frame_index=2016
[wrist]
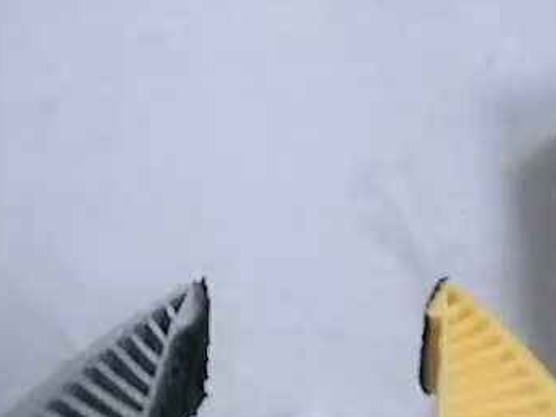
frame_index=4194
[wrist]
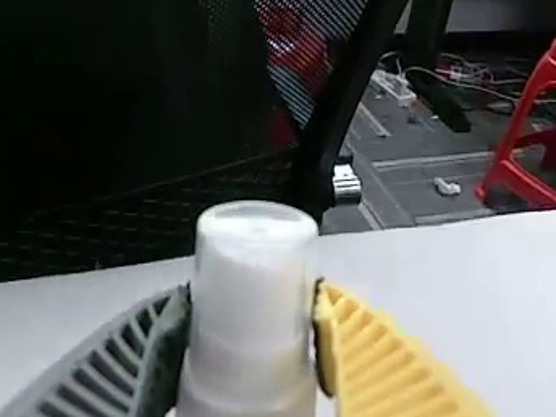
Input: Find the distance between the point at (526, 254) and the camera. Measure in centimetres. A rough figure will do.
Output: 44 centimetres
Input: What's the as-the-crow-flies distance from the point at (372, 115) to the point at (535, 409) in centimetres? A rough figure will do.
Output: 148 centimetres
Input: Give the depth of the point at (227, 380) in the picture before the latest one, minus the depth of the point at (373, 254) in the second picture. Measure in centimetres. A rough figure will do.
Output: -14 centimetres
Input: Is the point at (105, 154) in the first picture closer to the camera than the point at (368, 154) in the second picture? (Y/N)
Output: Y
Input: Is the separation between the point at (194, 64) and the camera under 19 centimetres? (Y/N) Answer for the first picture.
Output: N
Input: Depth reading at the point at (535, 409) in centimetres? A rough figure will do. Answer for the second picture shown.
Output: 36 centimetres
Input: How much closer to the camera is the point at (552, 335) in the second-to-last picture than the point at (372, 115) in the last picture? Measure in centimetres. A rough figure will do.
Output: 152 centimetres
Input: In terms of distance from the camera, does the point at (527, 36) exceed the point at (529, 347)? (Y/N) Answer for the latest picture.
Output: Y
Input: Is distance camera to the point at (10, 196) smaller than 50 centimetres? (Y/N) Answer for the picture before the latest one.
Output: Y
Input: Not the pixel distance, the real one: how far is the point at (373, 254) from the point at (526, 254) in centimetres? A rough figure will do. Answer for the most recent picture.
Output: 9 centimetres
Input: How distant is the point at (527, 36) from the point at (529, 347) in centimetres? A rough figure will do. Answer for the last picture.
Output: 202 centimetres
